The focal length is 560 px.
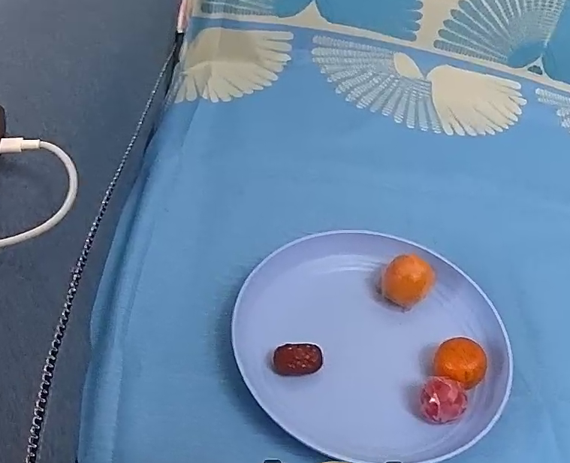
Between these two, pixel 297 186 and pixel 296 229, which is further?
pixel 297 186

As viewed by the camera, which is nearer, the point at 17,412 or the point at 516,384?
the point at 17,412

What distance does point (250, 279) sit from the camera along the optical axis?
1.295 ft

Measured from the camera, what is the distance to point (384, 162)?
1.820ft

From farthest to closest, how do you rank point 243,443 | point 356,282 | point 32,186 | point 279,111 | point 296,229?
point 279,111
point 296,229
point 356,282
point 243,443
point 32,186

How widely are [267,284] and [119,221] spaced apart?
143 millimetres

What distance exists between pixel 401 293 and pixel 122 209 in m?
0.241

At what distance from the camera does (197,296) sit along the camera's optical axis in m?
0.410

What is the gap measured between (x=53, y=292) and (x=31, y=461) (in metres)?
0.108

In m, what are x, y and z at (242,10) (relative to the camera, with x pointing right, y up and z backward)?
(-0.056, 0.273, -0.648)

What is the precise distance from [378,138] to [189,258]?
0.257 m

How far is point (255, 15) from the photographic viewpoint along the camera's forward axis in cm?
65.4

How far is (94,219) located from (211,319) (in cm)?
11.7

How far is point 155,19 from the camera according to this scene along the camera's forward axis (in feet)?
1.789

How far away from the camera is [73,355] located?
0.334 metres

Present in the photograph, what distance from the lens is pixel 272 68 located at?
2.170 ft

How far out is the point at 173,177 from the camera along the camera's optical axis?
1.653 ft

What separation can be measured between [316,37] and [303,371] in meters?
0.464

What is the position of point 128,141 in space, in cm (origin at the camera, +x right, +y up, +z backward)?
(-13.8, 8.3, -48.1)

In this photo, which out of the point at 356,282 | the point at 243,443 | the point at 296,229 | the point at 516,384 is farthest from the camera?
the point at 296,229

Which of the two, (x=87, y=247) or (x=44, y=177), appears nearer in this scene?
(x=44, y=177)

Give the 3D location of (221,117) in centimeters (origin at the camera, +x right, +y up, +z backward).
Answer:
(-6.9, 12.3, -58.8)

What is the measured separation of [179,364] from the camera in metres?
0.364
